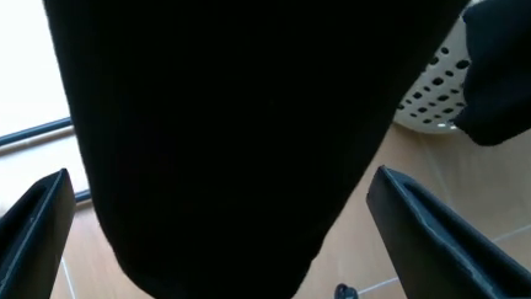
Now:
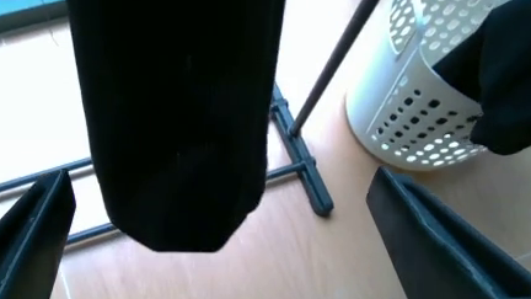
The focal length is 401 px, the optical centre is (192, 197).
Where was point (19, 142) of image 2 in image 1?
[5, 95]
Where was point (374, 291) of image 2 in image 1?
[378, 259]
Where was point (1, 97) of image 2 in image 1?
out of view
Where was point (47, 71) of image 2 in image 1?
[34, 16]
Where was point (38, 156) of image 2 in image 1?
[27, 112]
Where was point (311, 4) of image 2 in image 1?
out of view
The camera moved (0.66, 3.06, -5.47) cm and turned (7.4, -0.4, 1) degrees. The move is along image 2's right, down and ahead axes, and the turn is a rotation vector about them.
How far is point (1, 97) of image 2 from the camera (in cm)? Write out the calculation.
Match in image 1: out of view, so can't triangulate
Depth ~ 105.0 cm
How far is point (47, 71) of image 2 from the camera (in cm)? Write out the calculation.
Match in image 1: (34, 16)
Lens distortion: small
Corrected for the turn = (34, 16) rotated by (-7.4, 0.4, -1) degrees = (42, 78)
Shift in y = 78 - 71 = 7 px, too small to triangulate
Depth ~ 107.8 cm
